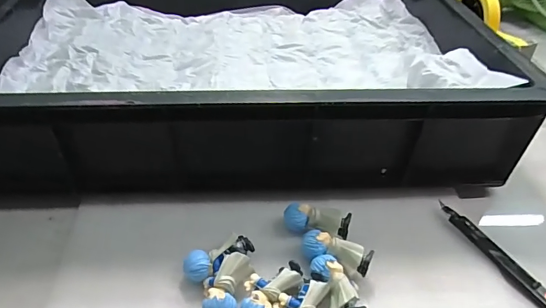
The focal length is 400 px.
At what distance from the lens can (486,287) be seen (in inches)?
14.23

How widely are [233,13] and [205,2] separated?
10.7 centimetres

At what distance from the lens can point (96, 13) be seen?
1.978ft

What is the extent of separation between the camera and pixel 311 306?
31.2 cm

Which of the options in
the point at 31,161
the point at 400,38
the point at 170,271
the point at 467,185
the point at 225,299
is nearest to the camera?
the point at 225,299

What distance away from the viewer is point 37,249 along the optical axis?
36.5 centimetres

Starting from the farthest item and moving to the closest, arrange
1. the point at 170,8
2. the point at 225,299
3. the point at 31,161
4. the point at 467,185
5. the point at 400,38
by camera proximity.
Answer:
the point at 170,8 → the point at 400,38 → the point at 467,185 → the point at 31,161 → the point at 225,299

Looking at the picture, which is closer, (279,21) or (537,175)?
(537,175)

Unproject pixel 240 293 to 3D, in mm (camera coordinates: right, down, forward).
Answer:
(-28, 117, 331)

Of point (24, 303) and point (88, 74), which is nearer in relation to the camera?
point (24, 303)

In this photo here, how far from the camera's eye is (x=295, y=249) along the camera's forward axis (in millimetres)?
388

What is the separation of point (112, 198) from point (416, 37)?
1.532 feet

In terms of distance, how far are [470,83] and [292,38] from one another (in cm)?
25.3

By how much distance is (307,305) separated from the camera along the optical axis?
1.024 feet

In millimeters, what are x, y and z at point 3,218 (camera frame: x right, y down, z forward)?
(-279, 66, 395)

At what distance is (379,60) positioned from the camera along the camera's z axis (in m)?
0.554

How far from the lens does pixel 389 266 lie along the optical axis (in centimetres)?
37.3

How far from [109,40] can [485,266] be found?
52.2cm

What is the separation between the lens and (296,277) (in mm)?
332

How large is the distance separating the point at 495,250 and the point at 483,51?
0.217m

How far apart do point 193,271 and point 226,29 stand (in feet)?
1.245

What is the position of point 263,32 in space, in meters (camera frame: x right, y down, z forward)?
(-0.016, -0.177, 0.600)

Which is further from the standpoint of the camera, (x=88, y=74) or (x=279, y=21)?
(x=279, y=21)
